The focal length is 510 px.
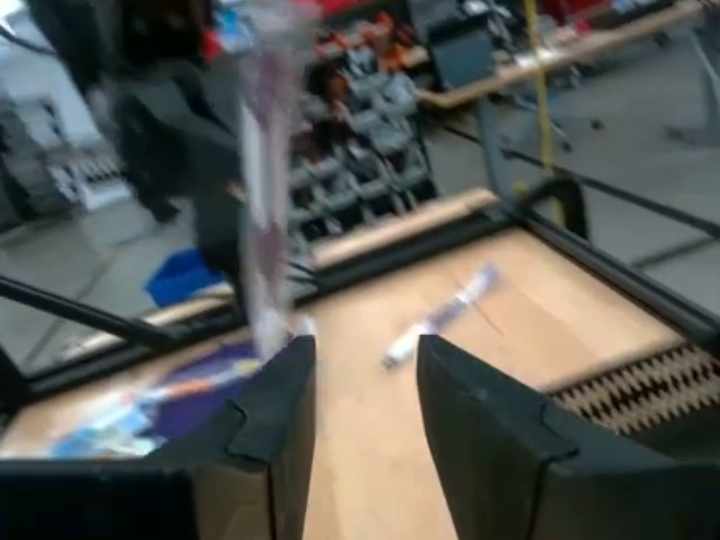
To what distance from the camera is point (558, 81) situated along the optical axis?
4.84 m

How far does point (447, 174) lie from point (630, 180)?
1130 mm

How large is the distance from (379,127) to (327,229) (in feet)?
1.66

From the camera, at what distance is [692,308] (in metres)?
0.43

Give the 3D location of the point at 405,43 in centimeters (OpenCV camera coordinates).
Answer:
(18.4, -95.3, 217.5)

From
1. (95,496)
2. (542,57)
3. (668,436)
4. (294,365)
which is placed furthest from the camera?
(542,57)

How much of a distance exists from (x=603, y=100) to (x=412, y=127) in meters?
2.64

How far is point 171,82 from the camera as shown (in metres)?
0.24

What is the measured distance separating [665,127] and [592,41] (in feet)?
4.49

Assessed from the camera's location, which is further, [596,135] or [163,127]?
[596,135]

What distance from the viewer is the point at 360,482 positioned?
15.43 inches

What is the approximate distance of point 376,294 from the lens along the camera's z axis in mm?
653

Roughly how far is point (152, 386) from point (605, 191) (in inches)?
105.22

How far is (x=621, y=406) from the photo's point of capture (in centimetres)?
35.2

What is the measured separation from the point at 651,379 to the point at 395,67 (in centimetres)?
204.1

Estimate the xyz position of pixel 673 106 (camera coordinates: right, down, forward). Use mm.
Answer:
(2032, -1067, 3515)

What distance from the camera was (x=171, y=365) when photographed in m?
0.64

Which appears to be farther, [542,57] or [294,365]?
[542,57]

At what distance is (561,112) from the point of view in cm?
412.9

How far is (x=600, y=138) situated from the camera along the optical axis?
3.46 meters

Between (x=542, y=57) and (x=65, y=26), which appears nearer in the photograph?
(x=65, y=26)

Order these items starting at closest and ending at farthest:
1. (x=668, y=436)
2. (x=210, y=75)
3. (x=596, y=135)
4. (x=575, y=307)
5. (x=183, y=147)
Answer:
1. (x=183, y=147)
2. (x=210, y=75)
3. (x=668, y=436)
4. (x=575, y=307)
5. (x=596, y=135)

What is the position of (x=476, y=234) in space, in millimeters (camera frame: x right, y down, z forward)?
(150, -47, 689)
